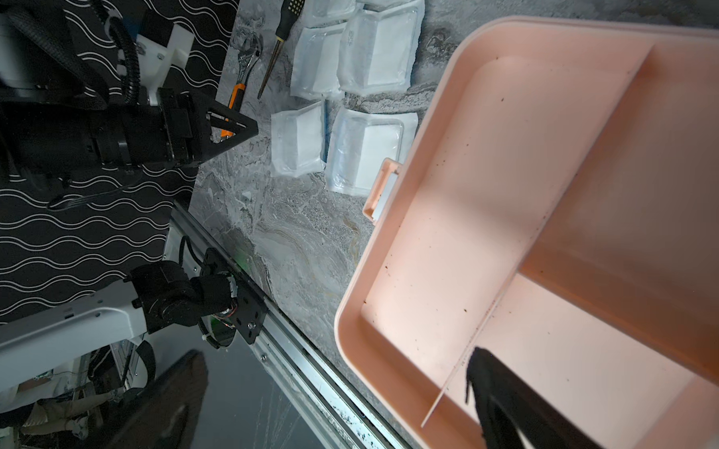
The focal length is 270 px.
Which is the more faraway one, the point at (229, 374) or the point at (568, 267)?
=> the point at (229, 374)
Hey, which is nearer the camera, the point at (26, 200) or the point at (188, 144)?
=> the point at (188, 144)
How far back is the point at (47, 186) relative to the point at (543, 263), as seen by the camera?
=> approximately 6.5 centimetres
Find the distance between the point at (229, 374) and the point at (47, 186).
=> approximately 37.7 centimetres
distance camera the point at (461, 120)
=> approximately 17.8 centimetres
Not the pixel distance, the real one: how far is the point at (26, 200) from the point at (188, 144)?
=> approximately 43.8 centimetres
